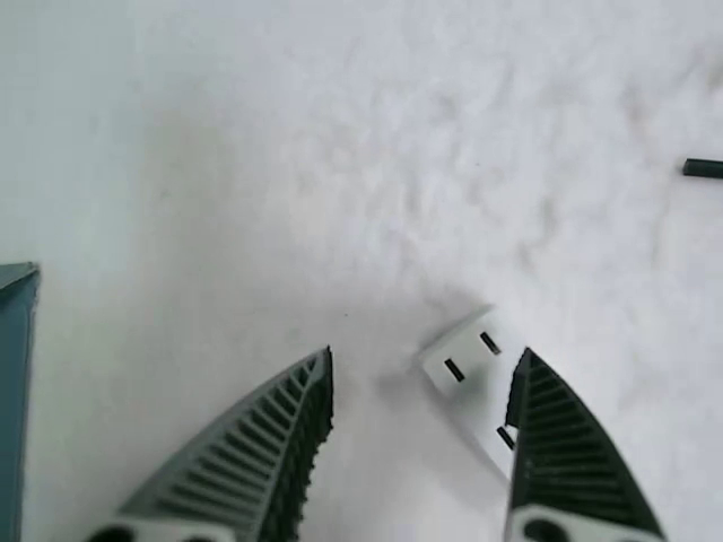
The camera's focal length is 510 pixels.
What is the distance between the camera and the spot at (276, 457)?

9.2 cm

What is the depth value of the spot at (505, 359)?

15.2 cm

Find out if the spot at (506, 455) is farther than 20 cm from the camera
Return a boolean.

False

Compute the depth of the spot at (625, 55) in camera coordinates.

16.4 cm

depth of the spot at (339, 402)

16.5 cm

